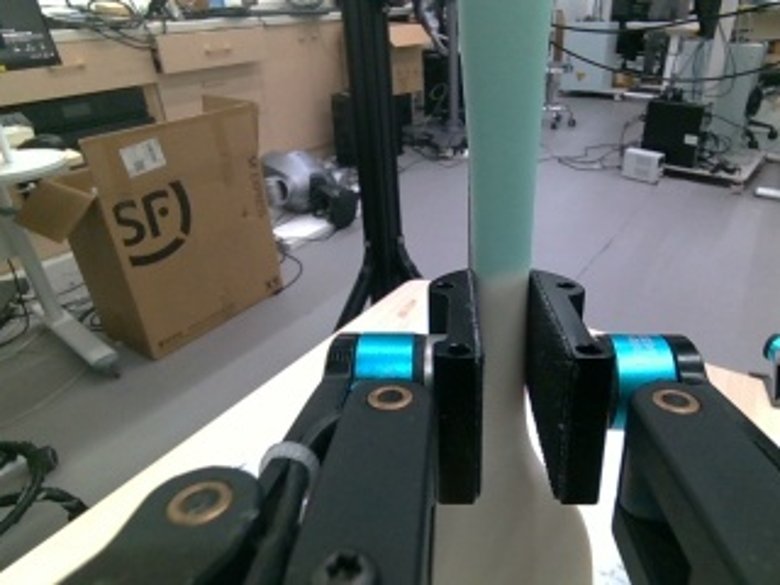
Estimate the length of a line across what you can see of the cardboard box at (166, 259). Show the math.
True size ≈ 65.4 cm
Endpoints: (134, 131), (187, 341)
Size in the image = √((187 − 134)² + (341 − 131)²) = 217 px
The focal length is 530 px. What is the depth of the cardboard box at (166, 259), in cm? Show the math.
Distance = focal length × true size ÷ size in the image = 530 × 65.4 ÷ 217 = 159.7 cm
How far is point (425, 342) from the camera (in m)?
0.083
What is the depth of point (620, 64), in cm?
490.2
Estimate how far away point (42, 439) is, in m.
1.323
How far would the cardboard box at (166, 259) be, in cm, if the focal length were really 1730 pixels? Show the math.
Distance = focal length × true size ÷ size in the image = 1730 × 65.4 ÷ 217 = 521.4 cm
